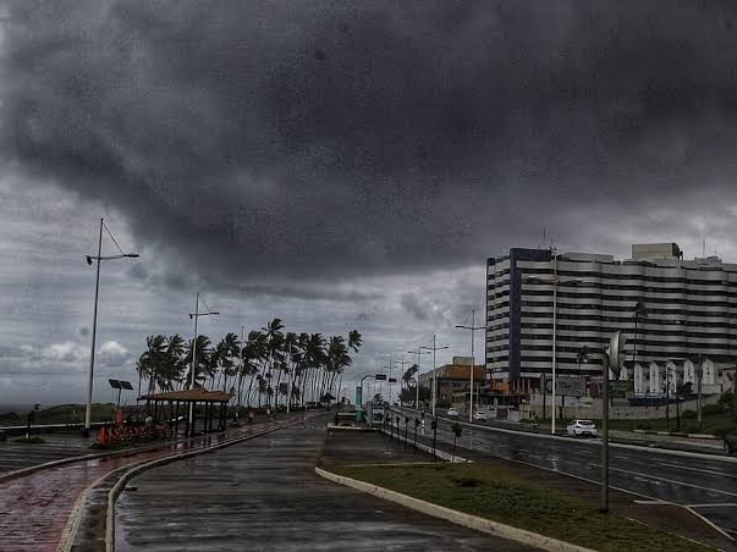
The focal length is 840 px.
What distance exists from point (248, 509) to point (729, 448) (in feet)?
115

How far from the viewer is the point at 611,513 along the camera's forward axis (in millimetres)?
17581

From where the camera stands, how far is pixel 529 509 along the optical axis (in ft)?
56.1

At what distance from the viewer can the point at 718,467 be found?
35.7 metres

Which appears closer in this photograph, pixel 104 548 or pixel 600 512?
pixel 104 548

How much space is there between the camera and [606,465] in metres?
17.0

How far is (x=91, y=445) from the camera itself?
1521 inches

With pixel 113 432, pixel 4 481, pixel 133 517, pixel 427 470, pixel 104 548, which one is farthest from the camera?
pixel 113 432

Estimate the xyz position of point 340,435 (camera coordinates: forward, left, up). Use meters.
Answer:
(59.53, 2.00, -11.38)

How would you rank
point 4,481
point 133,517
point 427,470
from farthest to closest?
point 427,470 → point 4,481 → point 133,517

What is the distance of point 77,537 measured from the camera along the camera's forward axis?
13.2 metres

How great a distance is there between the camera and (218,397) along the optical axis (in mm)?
50180

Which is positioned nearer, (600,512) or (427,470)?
(600,512)

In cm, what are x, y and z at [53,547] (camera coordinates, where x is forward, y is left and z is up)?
(1253, 473, -408)

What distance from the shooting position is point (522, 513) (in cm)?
1674

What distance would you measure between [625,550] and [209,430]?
49.1m

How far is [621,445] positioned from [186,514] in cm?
4204

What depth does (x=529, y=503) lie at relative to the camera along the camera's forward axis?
1786 cm

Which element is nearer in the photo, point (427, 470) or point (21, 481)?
point (21, 481)

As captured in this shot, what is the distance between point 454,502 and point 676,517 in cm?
498

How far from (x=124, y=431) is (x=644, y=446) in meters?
31.2

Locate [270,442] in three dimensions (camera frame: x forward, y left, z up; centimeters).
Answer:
(4915, 575, -983)

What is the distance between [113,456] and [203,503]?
15.6 m
